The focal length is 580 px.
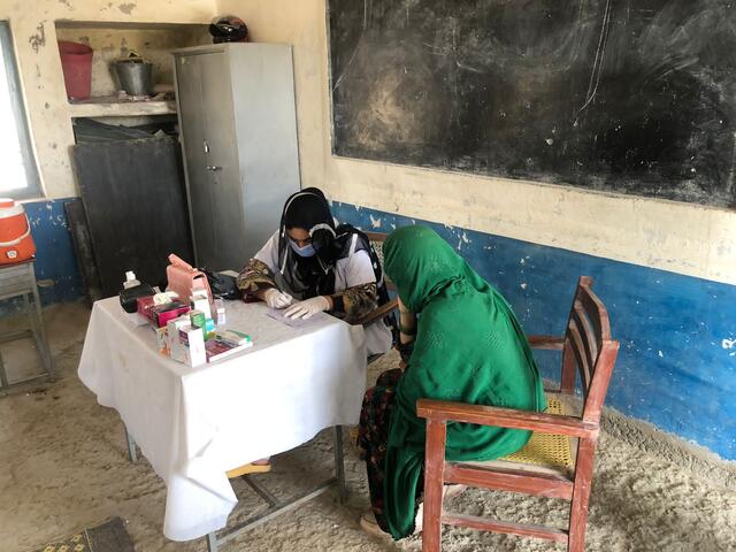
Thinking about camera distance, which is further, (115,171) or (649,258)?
(115,171)

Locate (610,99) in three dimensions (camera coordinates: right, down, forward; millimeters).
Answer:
(907, -662, 2172)

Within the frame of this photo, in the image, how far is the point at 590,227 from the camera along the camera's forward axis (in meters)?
2.36

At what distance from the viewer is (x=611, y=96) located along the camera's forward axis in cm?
217

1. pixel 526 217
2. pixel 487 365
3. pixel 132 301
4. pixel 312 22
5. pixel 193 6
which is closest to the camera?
pixel 487 365

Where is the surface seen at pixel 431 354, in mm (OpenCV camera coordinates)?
(170, 209, 1541)

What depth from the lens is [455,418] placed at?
1.47 metres

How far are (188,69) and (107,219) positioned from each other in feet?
3.82

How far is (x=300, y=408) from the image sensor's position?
5.88 feet

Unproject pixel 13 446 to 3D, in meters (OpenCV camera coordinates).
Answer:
(-1.52, 0.73, 2.48)

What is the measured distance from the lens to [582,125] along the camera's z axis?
2.28 meters

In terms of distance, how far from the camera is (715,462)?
222 cm

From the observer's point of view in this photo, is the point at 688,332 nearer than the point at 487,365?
No

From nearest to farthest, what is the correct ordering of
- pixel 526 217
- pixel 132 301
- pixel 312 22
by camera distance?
pixel 132 301 → pixel 526 217 → pixel 312 22

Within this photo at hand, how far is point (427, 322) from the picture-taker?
5.11 feet

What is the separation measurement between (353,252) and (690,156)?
123cm

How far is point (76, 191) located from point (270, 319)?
107 inches

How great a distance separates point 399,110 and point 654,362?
170cm

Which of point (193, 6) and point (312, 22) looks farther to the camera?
point (193, 6)

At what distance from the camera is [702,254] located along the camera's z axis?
206cm

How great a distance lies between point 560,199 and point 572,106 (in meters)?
0.38

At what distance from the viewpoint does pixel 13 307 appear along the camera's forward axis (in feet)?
12.6

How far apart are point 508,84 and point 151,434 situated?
195cm
